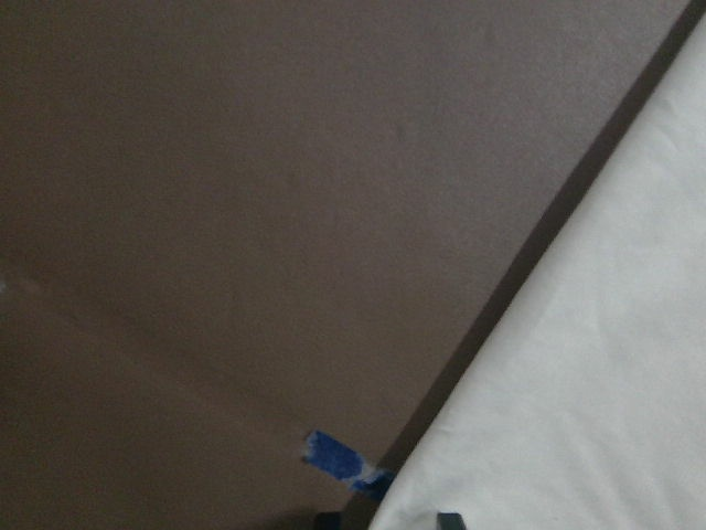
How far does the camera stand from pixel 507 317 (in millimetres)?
158

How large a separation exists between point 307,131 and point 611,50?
0.320ft

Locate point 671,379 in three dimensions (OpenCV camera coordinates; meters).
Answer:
(0.105, 0.037, 0.169)

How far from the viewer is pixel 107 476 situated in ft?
0.476

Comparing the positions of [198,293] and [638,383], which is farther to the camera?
[638,383]

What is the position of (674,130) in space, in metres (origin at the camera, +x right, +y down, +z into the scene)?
(0.102, -0.043, 0.162)

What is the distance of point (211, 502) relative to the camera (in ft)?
0.492

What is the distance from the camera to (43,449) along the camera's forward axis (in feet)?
0.466

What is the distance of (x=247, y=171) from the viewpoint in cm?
14.5

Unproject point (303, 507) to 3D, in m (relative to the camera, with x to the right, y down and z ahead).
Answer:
(-0.015, 0.072, 0.154)

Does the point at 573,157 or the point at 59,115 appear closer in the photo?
the point at 59,115

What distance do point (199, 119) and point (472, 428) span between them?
121 mm

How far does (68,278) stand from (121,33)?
0.067m

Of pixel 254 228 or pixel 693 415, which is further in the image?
pixel 693 415

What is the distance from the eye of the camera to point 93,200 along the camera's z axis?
0.139 meters

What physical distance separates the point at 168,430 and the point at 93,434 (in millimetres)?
20

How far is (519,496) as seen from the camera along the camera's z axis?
162 mm

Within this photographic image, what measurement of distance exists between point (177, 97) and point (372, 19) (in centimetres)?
5.9

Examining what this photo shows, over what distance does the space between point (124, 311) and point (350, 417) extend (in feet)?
0.235

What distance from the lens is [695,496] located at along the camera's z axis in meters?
0.172

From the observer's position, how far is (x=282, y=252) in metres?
0.148
